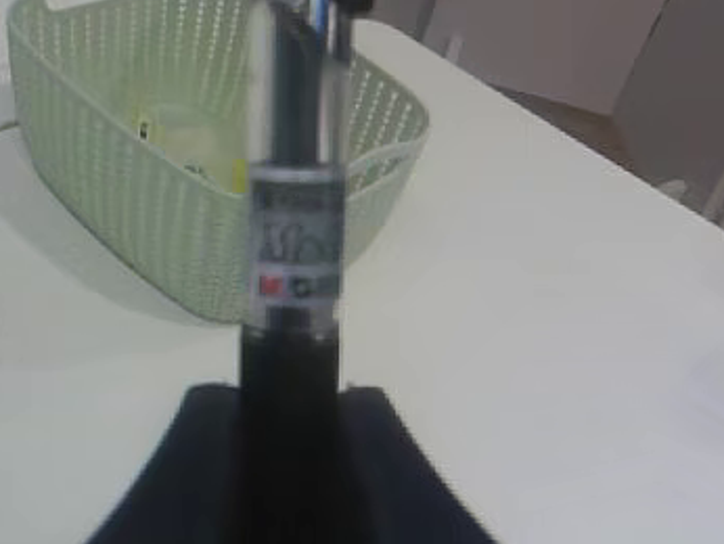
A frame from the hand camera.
what's the real distance pixel column 697, row 354 to the pen at column 300, row 143
Measure in mm. Digits only.
508
The pen at column 300, row 143 is how far from the camera, in mm? Digits only.
106
How far does the camera sit from pixel column 151, row 243, in mm? Digits only.
482
Tell me which of pixel column 300, row 448 and pixel column 697, row 354 is more distant from the lens.
pixel column 697, row 354
what depth is pixel column 116, row 346 at
Measure in mm. Digits only.
479
